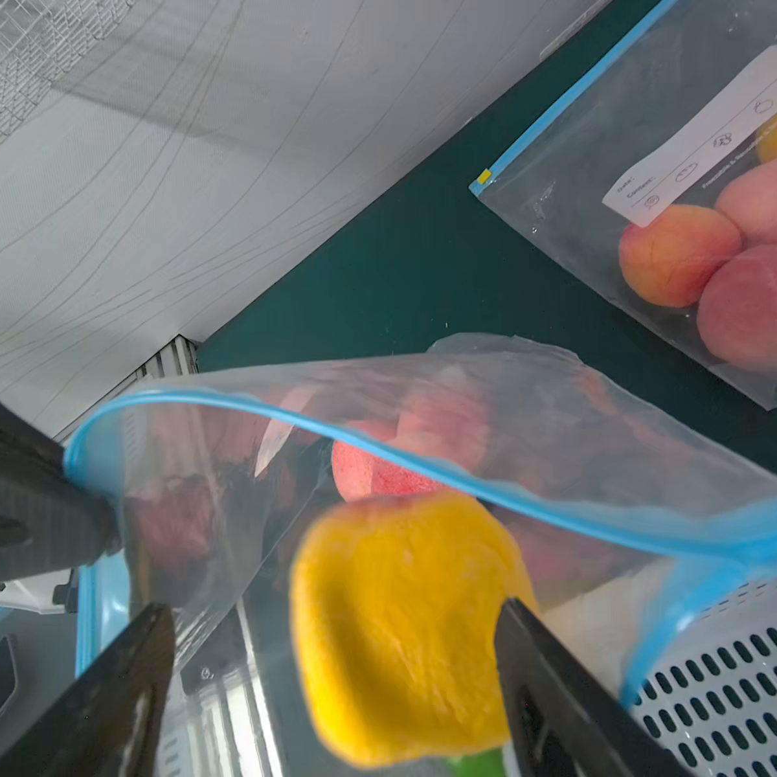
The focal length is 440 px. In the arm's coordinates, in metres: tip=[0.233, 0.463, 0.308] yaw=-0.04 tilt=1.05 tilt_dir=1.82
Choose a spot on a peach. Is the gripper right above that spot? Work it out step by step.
Peach: at (402, 627)
Where the gripper would land: (362, 631)
Offset right in the image ≈ 0.010 m
Offset up in the image ≈ 0.001 m
Image right, in the arm's axes = (cos(yaw), sin(yaw)) = (cos(-0.04), sin(-0.04)) = (0.999, -0.040)
Image up, in the arm's axes = (-sin(yaw), cos(yaw)) = (0.040, 0.999)
Move = offset right × image right + offset up × image up = 0.010 × (0.999, -0.040) + 0.001 × (0.040, 0.999) = (0.010, 0.001) m
New position = tip + move = (0.233, 0.463) + (0.010, 0.001) = (0.243, 0.464) m
Distance to move = √(0.010² + 0.001²) = 0.010 m
Lined up (within 0.02 m)? 0.010 < 0.02, so yes
